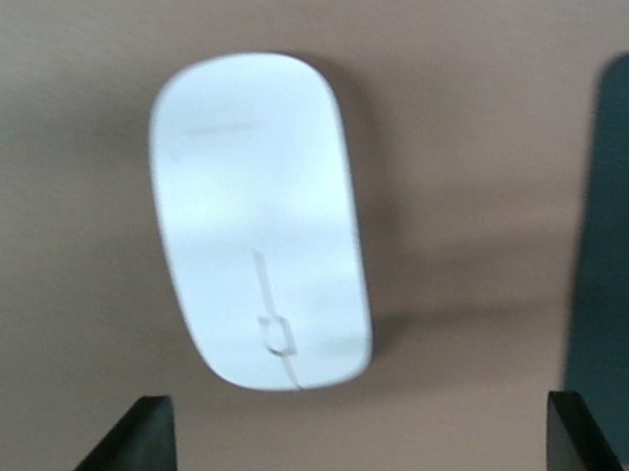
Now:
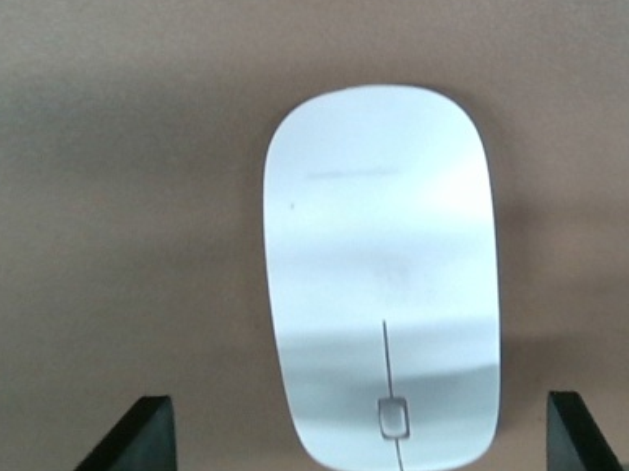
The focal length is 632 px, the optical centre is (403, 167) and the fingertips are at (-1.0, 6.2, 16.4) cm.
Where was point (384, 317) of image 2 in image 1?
[259, 249]
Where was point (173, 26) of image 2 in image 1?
[73, 13]
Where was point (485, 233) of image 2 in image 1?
[335, 171]
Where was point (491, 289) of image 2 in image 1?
[346, 218]
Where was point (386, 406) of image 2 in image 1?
[272, 327]
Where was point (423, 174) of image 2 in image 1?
[280, 125]
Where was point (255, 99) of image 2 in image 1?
[146, 72]
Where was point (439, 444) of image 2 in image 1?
[324, 359]
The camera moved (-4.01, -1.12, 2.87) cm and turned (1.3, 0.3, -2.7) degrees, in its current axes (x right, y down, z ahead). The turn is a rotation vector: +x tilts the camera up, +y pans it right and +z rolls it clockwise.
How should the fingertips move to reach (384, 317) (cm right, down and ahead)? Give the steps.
In image 1: (259, 249)
Lens distortion: small
With the camera's turn undone = (259, 249) rotated by (-1.3, -0.3, 2.7) degrees = (251, 257)
Shift in x = 251 − 384 = -133 px
Pixels from centre = 251 − 403 = -152 px
Depth = (focal length × move right − pixels from centre × move ahead) / shift = (632 × (-4.01) − (-152) × 2.87) / (-133) = (-2534.32 − (-436.24)) / (-133) = -2098.08 / (-133) = 15.8 cm
Right of the camera = (x − centre x) × depth / focal length = (384 − 403) × 15.8 / 632 = -0.5 cm
Down from the camera = (y − centre y) × depth / focal length = (317 − 167) × 15.8 / 632 = 3.8 cm
From the fingertips = (right, down, depth) − fingertips = (-0.5, 3.8, 15.8) − (-1.0, 6.2, 16.4) = (0.5, -2.4, -0.6) cm
Would closing now pinch that exact spot? no
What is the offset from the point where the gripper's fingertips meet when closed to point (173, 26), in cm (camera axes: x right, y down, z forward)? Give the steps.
In image 1: (73, 13)
Lens distortion: small
With the camera's turn undone = (73, 13) rotated by (-1.3, -0.3, 2.7) degrees = (78, 12)
Shift in x = 78 − 173 = -95 px
Pixels from centre = 78 − 403 = -325 px
Depth = (focal length × move right − pixels from centre × move ahead) / shift = (632 × (-4.01) − (-325) × 2.87) / (-95) = (-2534.32 − (-932.75)) / (-95) = -1601.57 / (-95) = 16.9 cm
Right of the camera = (x − centre x) × depth / focal length = (173 − 403) × 16.9 / 632 = -6.2 cm
Down from the camera = (y − centre y) × depth / focal length = (26 − 167) × 16.9 / 632 = -3.8 cm
From the fingertips = (right, down, depth) − fingertips = (-6.2, -3.8, 16.9) − (-1.0, 6.2, 16.4) = (-5.2, -10.0, 0.5) cm
Would closing now pinch that exact spot? no
